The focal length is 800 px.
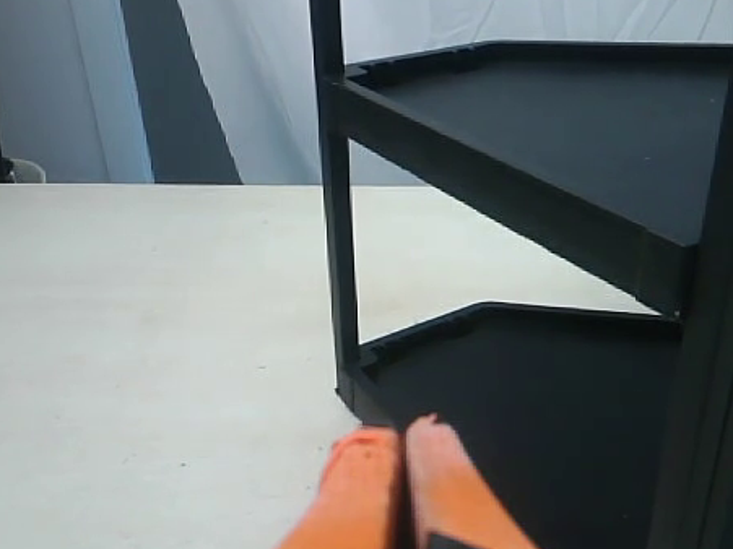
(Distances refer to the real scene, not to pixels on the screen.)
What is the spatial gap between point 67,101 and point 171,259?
0.524 meters

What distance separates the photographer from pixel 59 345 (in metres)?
0.524

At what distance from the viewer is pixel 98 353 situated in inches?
20.32

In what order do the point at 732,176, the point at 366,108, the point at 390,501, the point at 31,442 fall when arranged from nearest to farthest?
the point at 390,501, the point at 732,176, the point at 366,108, the point at 31,442

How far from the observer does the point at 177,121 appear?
42.75 inches

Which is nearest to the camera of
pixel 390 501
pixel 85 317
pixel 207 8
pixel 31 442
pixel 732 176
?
pixel 390 501

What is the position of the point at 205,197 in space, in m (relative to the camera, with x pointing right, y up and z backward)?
(-0.149, 0.072, -0.748)

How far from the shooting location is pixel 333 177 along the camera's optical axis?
39.5cm

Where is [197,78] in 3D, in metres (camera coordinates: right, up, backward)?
(-0.221, 0.257, -1.057)

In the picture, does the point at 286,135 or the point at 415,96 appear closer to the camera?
the point at 415,96

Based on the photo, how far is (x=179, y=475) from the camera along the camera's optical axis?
1.365 feet

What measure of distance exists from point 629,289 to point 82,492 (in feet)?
0.984

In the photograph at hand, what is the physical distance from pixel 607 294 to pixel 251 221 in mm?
307

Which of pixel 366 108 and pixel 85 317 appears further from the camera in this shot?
pixel 85 317

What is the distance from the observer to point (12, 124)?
105.3 centimetres

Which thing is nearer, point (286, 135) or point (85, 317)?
point (85, 317)

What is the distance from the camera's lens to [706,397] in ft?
0.730

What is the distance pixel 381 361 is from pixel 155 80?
2.324ft

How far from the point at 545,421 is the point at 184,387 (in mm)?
211

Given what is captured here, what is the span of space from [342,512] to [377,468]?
1.2 cm

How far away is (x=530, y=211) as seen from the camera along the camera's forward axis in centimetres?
25.7

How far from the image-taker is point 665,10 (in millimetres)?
846

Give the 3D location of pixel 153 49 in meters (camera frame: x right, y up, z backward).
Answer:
(-0.270, 0.286, -1.029)
